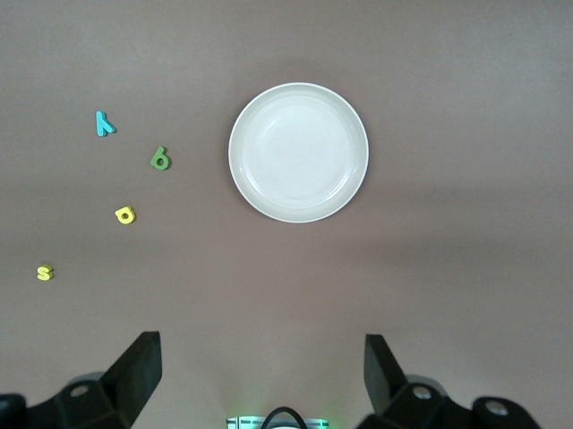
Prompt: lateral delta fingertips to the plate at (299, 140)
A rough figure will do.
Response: 1 inch right to line up with the plate at (299, 140).

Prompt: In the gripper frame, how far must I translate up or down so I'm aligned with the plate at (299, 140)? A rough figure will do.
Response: Jog 5 inches up.

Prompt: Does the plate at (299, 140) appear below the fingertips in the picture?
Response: No.

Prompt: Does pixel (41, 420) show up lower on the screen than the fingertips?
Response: Yes.

